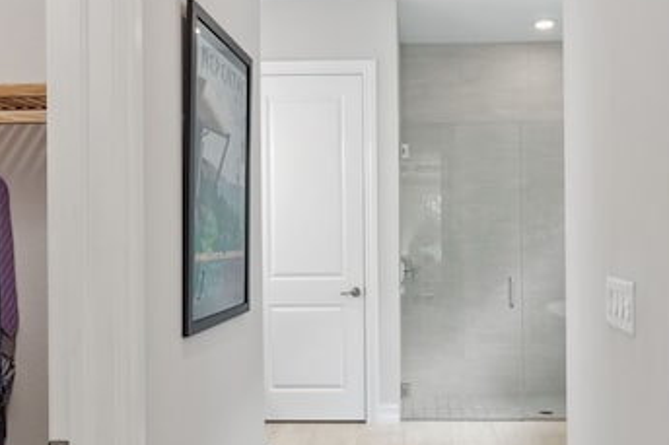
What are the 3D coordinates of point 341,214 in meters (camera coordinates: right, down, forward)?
(0.05, -0.05, 5.11)

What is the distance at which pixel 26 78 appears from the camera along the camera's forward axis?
98.3 inches

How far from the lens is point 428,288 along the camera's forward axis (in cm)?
583

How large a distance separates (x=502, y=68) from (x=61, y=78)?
16.0ft

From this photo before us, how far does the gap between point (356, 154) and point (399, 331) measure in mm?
1179

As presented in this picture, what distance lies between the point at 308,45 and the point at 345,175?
0.85 m

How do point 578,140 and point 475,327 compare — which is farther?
point 475,327

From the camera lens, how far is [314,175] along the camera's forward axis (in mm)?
5102

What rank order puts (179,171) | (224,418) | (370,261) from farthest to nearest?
(370,261), (224,418), (179,171)

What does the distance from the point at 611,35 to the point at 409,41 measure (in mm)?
4161

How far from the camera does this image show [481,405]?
18.1ft

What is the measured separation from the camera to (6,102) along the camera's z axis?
228cm

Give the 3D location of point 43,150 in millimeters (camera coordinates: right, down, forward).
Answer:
(-871, -217, 2492)

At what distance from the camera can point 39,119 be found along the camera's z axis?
2.24m

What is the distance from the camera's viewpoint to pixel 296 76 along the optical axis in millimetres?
5111

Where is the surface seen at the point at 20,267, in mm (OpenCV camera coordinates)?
(-939, 134, 2496)

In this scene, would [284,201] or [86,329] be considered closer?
[86,329]

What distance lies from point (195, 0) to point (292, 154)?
3.29 m

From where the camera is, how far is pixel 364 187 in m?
5.07

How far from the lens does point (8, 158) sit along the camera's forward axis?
250 cm

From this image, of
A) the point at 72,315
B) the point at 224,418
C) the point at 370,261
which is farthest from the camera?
the point at 370,261

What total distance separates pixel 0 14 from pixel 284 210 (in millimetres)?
2779
